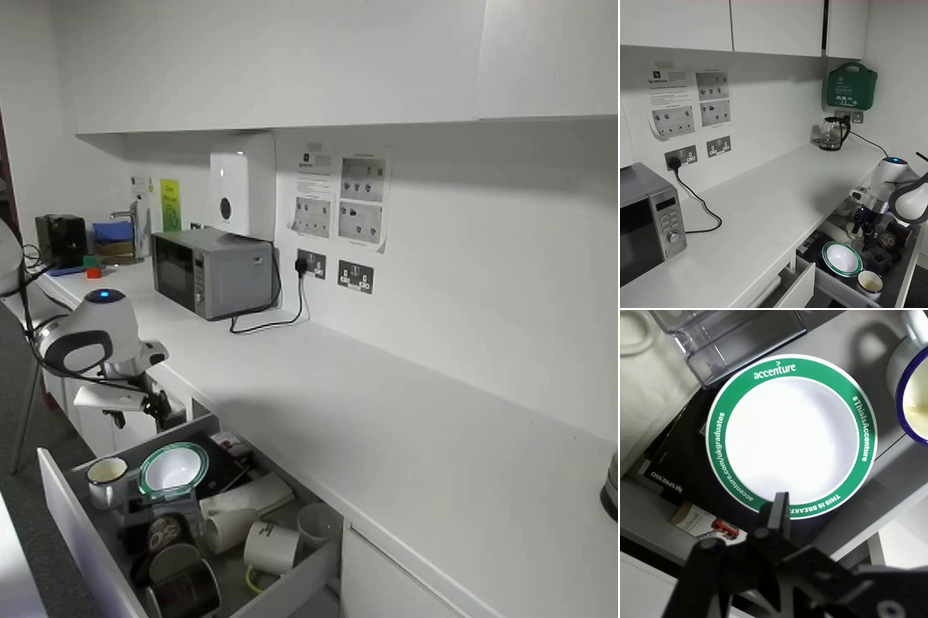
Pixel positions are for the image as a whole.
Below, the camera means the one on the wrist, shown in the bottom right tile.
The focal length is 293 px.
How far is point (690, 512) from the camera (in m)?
0.36
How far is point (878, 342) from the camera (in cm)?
28.1
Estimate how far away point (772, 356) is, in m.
0.26
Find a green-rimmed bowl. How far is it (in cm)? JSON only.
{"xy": [791, 438], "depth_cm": 29.6}
